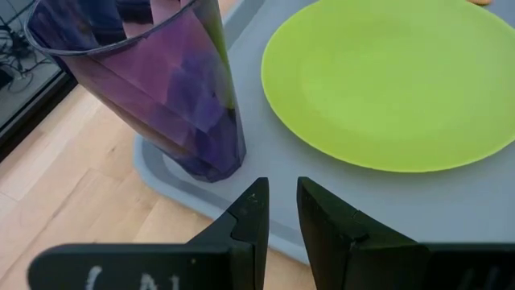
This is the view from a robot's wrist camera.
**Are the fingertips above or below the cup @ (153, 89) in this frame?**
The fingertips appear below the cup @ (153, 89) in the frame.

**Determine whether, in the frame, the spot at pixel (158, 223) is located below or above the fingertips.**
In the frame, the spot at pixel (158, 223) is below the fingertips.

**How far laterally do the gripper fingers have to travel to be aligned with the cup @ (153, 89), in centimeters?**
From here, 6.1 centimeters to the left.

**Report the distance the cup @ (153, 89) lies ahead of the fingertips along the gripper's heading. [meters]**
Estimated 0.029 meters.

